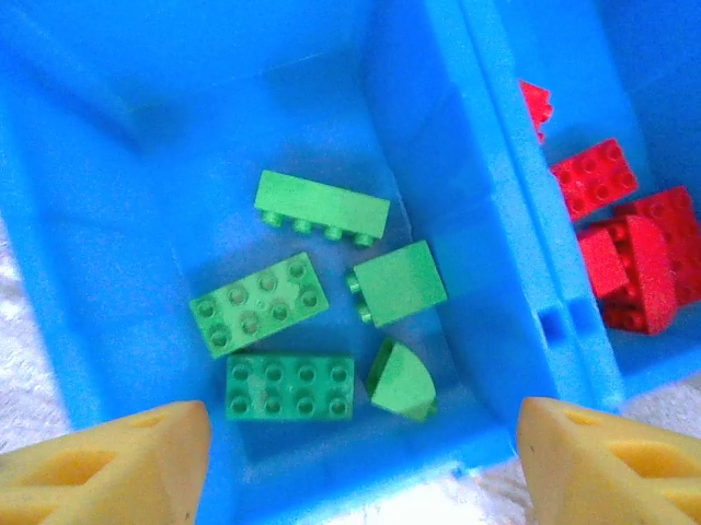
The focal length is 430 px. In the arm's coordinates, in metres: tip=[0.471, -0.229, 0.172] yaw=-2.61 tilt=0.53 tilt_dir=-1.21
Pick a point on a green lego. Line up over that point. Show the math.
Green lego: at (310, 202)
Spot straight below the gripper: (337, 351)
Offset right in the picture ≈ -0.014 m
Offset up in the picture ≈ 0.073 m
Picture right, in the arm's axes = (cos(yaw), sin(yaw)) = (cos(-2.61), sin(-2.61)) = (-0.862, -0.507)
Picture up, in the arm's axes = (-sin(yaw), cos(yaw)) = (0.507, -0.862)
Move = offset right · picture right + offset up · picture up = -0.014 · (-0.862, -0.507) + 0.073 · (0.507, -0.862) = (0.049, -0.056) m
New position = tip + move = (0.471, -0.229) + (0.049, -0.056) = (0.520, -0.285) m
Length of the move = √(0.049² + (-0.056)²) = 0.074 m
Lined up already (within 0.02 m)? 0.074 ≥ 0.02, so no
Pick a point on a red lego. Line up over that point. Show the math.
Red lego: at (595, 177)
Spot straight below the gripper: (337, 351)
Offset right in the picture ≈ 0.140 m
Offset up in the picture ≈ 0.093 m
Picture right, in the arm's axes = (cos(yaw), sin(yaw)) = (cos(-2.61), sin(-2.61)) = (-0.862, -0.507)
Picture up, in the arm's axes = (-sin(yaw), cos(yaw)) = (0.507, -0.862)
Move = offset right · picture right + offset up · picture up = 0.140 · (-0.862, -0.507) + 0.093 · (0.507, -0.862) = (-0.074, -0.151) m
New position = tip + move = (0.471, -0.229) + (-0.074, -0.151) = (0.397, -0.380) m
Length of the move = √((-0.074)² + (-0.151)²) = 0.168 m
Lined up already (within 0.02 m)? 0.168 ≥ 0.02, so no
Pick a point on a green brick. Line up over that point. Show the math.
Green brick: at (271, 387)
Spot straight below the gripper: (337, 351)
Offset right in the picture ≈ -0.033 m
Offset up in the picture ≈ -0.017 m
Picture right, in the arm's axes = (cos(yaw), sin(yaw)) = (cos(-2.61), sin(-2.61)) = (-0.862, -0.507)
Picture up, in the arm's axes = (-sin(yaw), cos(yaw)) = (0.507, -0.862)
Move = offset right · picture right + offset up · picture up = -0.033 · (-0.862, -0.507) + (-0.017) · (0.507, -0.862) = (0.020, 0.031) m
New position = tip + move = (0.471, -0.229) + (0.020, 0.031) = (0.491, -0.198) m
Length of the move = √(0.020² + 0.031²) = 0.037 m
Lined up already (within 0.02 m)? 0.037 ≥ 0.02, so no
